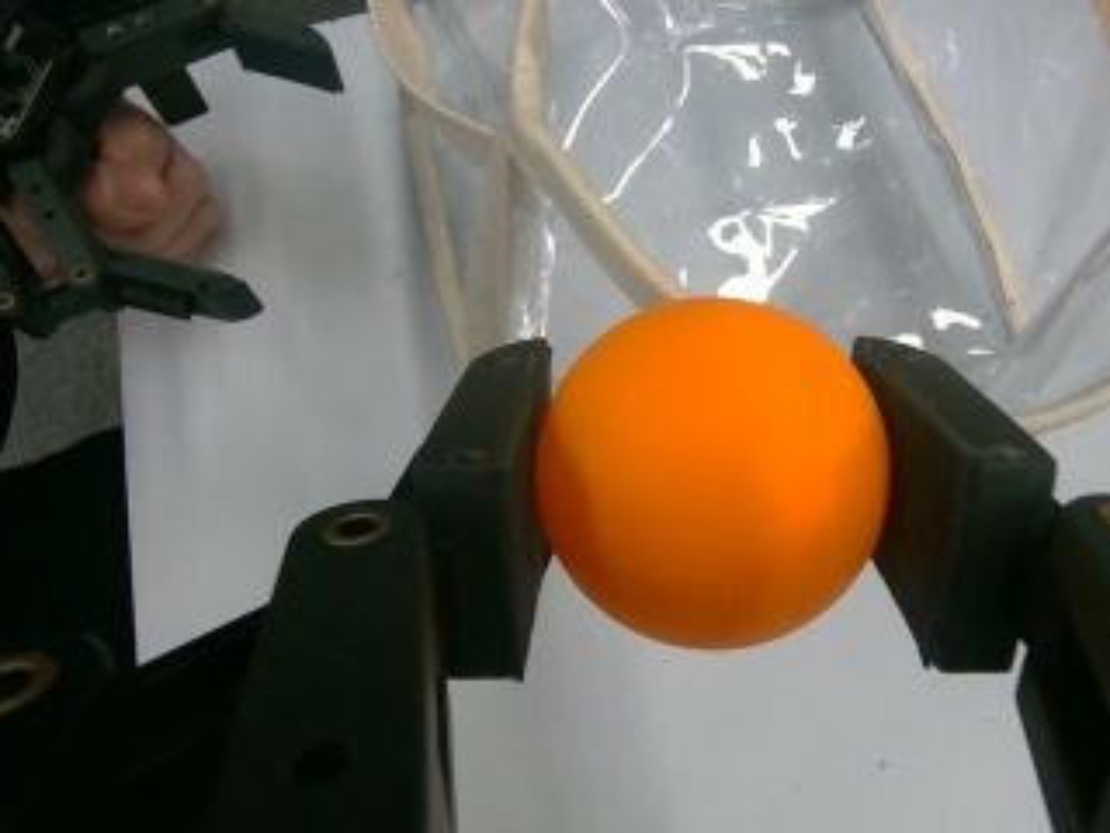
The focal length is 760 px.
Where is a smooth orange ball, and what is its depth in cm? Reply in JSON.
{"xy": [712, 449], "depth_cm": 8.5}
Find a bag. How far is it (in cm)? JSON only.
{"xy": [986, 178], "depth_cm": 34.8}
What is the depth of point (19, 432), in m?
1.048
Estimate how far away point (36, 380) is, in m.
1.057
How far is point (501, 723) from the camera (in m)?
0.296
